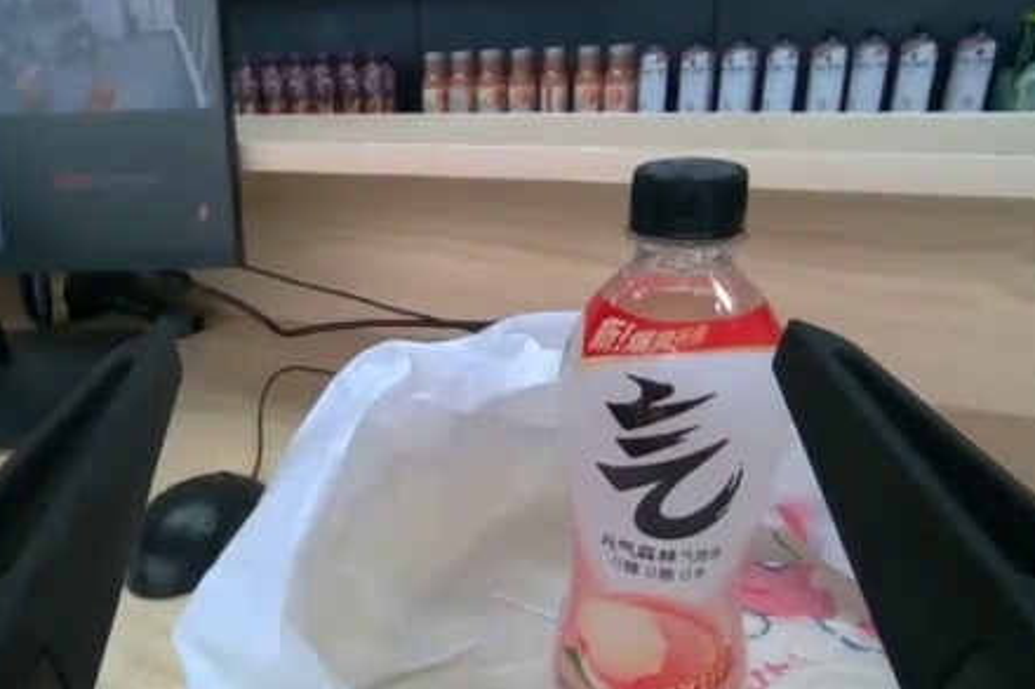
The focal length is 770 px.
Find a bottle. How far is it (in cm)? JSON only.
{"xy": [666, 544], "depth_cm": 21.8}
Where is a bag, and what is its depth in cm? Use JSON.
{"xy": [382, 572], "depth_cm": 33.3}
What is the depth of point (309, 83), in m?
1.932
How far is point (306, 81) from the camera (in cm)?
192.6
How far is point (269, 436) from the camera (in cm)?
51.1
